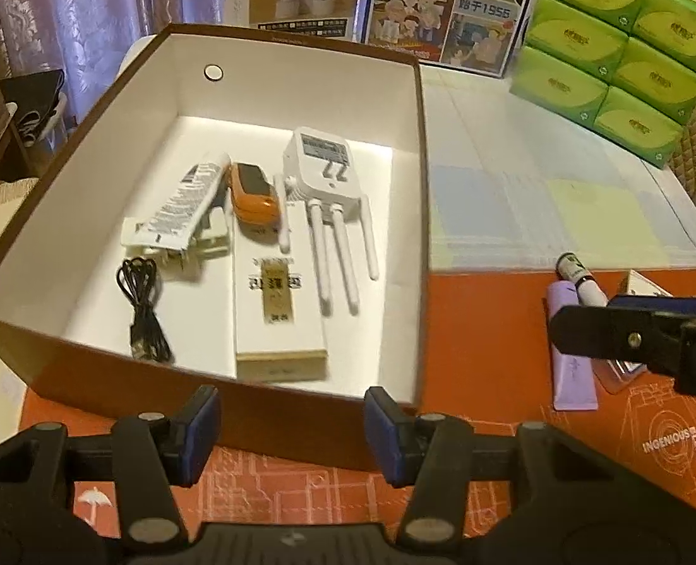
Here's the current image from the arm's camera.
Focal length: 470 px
### Tell me which of the spot at (353, 307) and the spot at (259, 164) is more distant from the lens.
Looks like the spot at (259, 164).

### Estimate the distance between the camera and the spot at (237, 53).
Around 41.3 centimetres.

### Need depth of the spot at (471, 406) from the camera.
33.5 centimetres, roughly.

### Camera distance of the spot at (229, 141)?
The depth is 46.4 centimetres.

### At what distance from the camera does the spot at (193, 519) appear?
Roughly 25.4 centimetres from the viewpoint.

